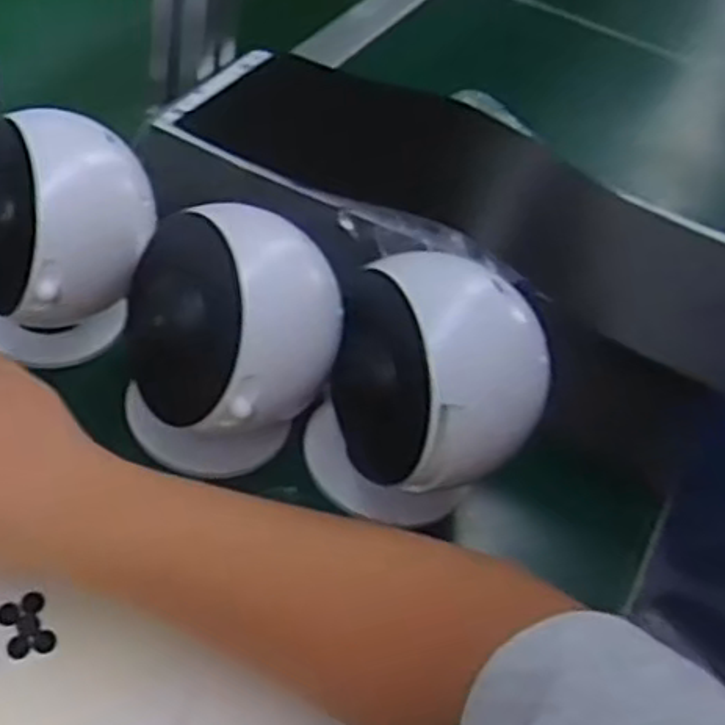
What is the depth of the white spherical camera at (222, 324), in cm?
43.6
